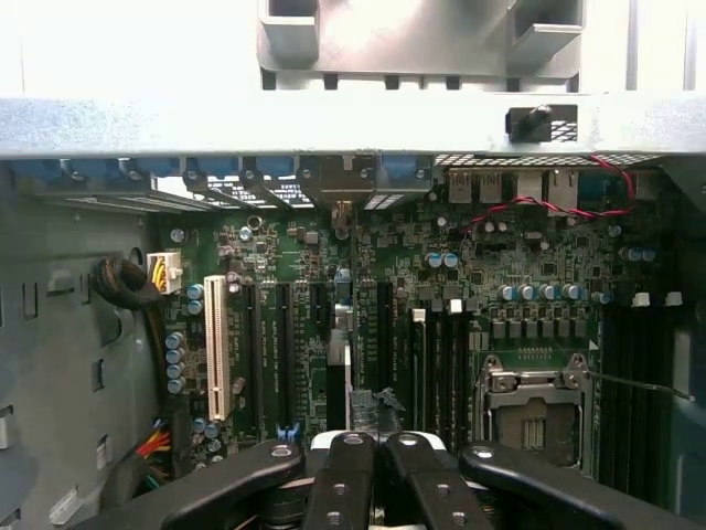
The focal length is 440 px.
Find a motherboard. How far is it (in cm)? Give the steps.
Location: (452, 308)
Endpoints: (166, 325), (602, 322)
Size in the image = sqrt((602 - 166)^2 + (325 - 322)^2) = 436 px
Real size: about 27.4 cm
Depth = focal length * real size / size in the image = 440 * 27.4 / 436 = 27.7 cm
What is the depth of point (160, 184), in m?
0.163
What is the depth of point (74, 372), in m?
0.190
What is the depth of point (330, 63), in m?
0.277
